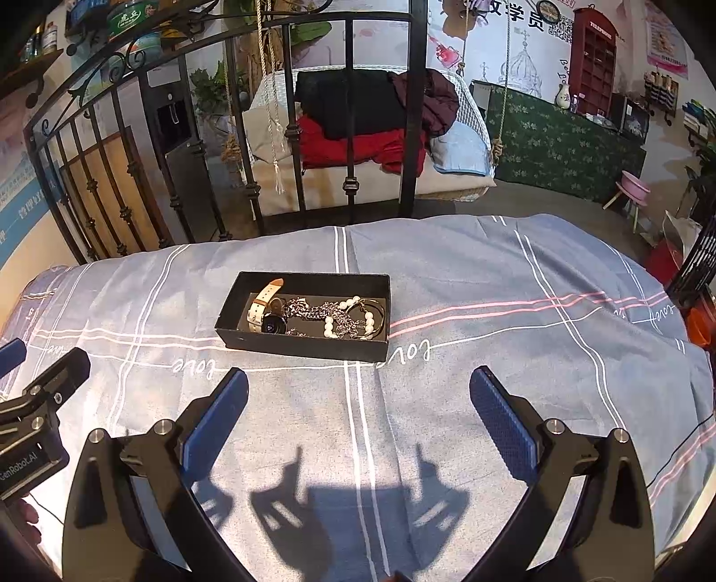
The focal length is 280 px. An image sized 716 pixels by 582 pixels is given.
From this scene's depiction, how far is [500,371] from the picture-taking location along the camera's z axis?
0.261 metres

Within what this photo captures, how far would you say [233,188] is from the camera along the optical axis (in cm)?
166.2

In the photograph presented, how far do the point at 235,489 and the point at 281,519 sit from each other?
0.053 m

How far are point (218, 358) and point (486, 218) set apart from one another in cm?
48.0

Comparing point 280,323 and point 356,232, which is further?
point 356,232

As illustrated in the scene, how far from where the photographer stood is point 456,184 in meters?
0.989

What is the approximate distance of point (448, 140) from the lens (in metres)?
1.023

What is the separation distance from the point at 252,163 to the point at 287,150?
16.6 cm

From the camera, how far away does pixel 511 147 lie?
156.8cm

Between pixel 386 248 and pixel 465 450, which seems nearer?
pixel 465 450

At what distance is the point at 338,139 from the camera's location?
99.2cm

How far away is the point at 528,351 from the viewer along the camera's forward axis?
27.5 cm

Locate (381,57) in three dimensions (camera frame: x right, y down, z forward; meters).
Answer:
(0.180, -1.712, 1.492)

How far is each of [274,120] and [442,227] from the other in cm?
109.7

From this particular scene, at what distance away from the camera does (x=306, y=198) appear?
102.9cm

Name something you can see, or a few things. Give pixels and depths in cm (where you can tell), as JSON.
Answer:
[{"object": "tangled chains", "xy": [329, 314]}, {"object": "black box", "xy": [309, 347], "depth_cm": 28.4}, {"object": "watch", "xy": [264, 311]}]

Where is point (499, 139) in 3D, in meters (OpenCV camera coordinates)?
(0.601, -0.634, 0.926)
